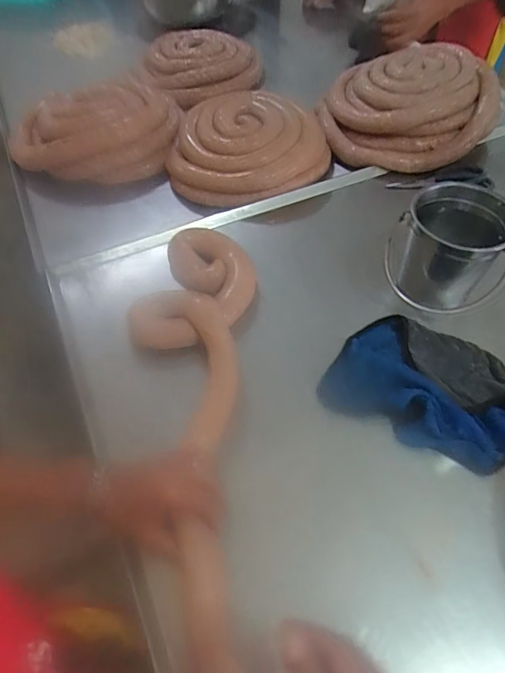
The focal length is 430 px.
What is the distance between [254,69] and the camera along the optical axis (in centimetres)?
98.6

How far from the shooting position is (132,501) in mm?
422

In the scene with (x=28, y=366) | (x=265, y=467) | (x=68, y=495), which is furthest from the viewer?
(x=28, y=366)

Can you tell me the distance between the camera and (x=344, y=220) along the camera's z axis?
0.80 meters

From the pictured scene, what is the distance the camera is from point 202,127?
2.688 ft

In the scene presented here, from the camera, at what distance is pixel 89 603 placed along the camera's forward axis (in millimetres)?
395

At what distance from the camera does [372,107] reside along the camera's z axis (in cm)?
81.3

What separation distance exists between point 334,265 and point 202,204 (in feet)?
0.89

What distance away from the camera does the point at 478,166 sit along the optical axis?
0.83 m

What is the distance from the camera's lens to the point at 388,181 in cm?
83.4

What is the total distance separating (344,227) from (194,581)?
621 millimetres

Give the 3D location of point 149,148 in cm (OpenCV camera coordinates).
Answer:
(-19.7, -36.0, 83.2)

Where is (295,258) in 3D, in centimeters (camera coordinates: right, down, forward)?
(7.9, -14.2, 79.3)

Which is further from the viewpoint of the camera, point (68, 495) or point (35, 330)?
point (35, 330)

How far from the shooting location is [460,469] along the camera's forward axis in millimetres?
498

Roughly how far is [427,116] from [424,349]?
0.47 metres

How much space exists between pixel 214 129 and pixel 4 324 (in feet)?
4.26

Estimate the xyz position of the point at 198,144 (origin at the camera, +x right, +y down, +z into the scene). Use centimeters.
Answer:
(-10.4, -36.8, 83.0)

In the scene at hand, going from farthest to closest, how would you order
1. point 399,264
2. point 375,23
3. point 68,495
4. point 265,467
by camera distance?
point 375,23
point 399,264
point 265,467
point 68,495

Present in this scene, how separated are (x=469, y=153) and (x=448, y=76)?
0.477 ft

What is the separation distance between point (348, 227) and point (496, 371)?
1.208ft

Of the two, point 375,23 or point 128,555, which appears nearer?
point 128,555

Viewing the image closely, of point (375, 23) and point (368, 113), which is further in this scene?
point (375, 23)
